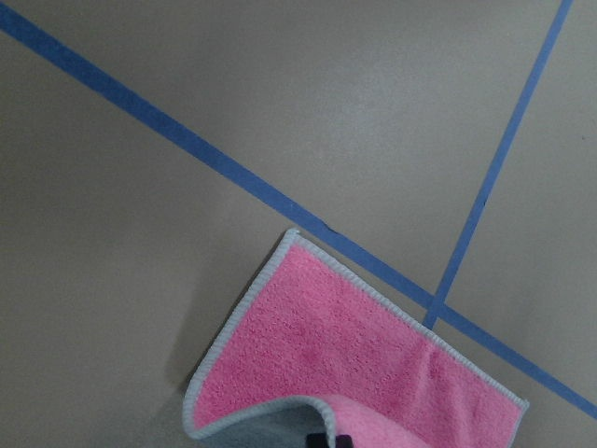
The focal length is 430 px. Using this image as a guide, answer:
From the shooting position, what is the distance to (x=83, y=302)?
0.202m

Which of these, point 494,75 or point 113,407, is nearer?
point 113,407

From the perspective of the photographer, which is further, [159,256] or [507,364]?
[507,364]

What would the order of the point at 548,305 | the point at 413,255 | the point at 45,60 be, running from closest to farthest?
the point at 45,60 → the point at 413,255 → the point at 548,305

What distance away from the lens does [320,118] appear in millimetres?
252

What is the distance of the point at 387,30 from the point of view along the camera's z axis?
27.0 centimetres

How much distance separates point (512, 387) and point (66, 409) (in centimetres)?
29.9

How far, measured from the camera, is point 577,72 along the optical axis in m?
0.349

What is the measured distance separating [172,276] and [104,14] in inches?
5.08

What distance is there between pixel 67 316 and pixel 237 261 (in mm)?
84

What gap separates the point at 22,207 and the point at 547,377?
376 millimetres

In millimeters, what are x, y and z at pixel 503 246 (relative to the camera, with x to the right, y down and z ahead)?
(150, 15, 318)

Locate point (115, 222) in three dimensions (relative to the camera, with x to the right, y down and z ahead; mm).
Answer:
(-88, -2, 207)

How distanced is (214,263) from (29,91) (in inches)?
4.54

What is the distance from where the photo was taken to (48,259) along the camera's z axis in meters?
0.196

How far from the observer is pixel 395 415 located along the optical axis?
0.276 meters

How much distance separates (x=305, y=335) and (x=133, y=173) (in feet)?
0.422

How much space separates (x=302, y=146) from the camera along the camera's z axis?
0.812 feet

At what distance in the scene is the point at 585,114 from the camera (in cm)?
35.4

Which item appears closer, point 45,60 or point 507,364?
point 45,60

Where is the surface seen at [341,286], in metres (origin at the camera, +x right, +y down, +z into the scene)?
(0.026, 0.036, 0.259)

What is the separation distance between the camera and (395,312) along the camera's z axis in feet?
0.908

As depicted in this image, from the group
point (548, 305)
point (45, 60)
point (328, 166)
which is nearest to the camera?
point (45, 60)
